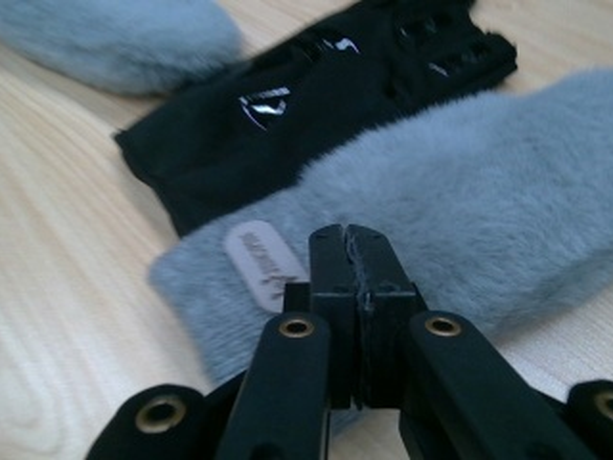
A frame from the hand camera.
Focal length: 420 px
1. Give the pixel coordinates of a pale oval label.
column 263, row 265
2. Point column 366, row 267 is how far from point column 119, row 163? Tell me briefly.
Around 15.4 centimetres, point to point.
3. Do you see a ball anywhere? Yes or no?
No
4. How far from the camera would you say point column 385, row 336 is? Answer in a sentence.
That's 7.6 centimetres.
